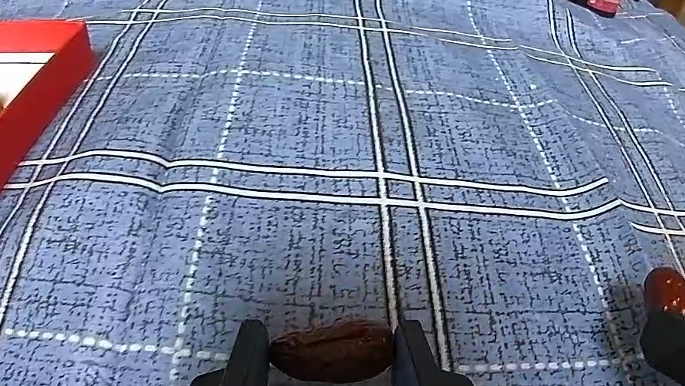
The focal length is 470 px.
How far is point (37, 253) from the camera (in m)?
0.15
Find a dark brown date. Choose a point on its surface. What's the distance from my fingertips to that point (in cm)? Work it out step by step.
Where the fingertips would meet: at (319, 339), depth ~ 13.1 cm
Dark brown date: at (349, 351), depth ~ 11.3 cm
Forward = object depth - fingertip depth = 11.3 - 13.1 = -1.8 cm
Right of the fingertips ~ 0.7 cm
Down from the fingertips ~ -0.2 cm
Straight-line distance = sqrt(forward**2 + right**2 + down**2) = sqrt((-1.8)**2 + 0.7**2 + (-0.2)**2) = 1.9 cm
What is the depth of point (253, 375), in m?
0.10
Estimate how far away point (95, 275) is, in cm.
15.4
